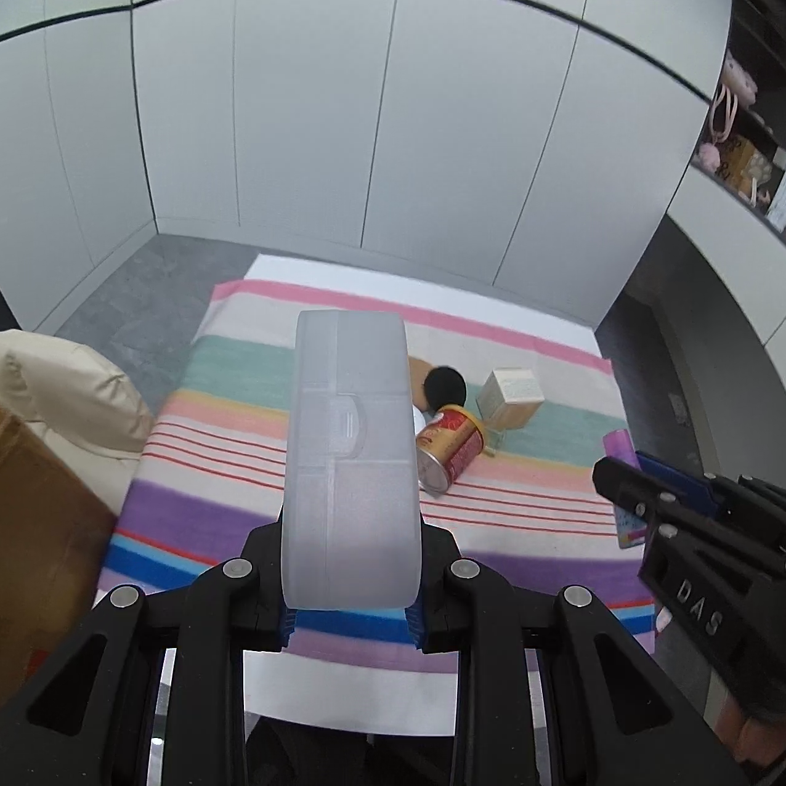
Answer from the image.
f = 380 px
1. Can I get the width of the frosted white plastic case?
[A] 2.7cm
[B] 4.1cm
[A]
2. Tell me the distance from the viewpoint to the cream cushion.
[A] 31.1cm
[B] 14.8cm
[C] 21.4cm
[A]
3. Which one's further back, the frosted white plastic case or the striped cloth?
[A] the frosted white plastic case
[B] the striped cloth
[B]
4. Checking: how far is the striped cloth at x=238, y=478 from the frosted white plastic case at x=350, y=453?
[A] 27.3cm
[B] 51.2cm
[A]
